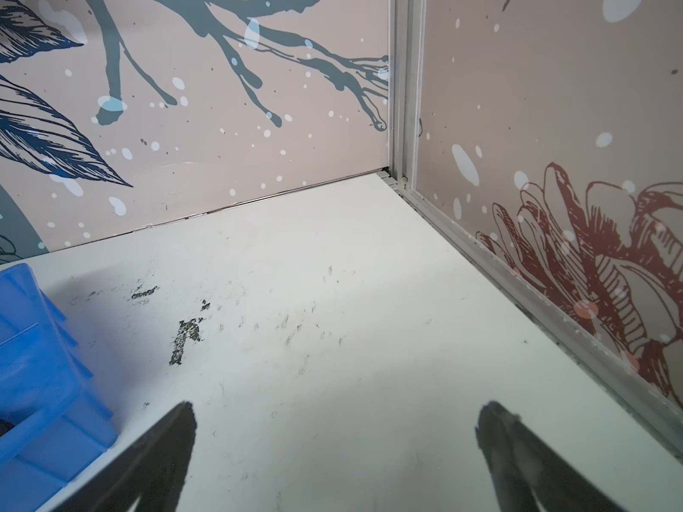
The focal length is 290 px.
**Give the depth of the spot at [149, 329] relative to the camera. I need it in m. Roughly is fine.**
It's 0.27m away.

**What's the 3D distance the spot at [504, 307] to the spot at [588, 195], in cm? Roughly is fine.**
~11cm

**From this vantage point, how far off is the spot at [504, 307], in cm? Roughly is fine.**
It's roughly 26cm from the lens.

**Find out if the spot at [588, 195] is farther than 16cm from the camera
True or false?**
true

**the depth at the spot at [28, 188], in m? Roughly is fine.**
The depth is 0.38m.

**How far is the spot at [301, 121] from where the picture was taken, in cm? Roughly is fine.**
45cm or so.

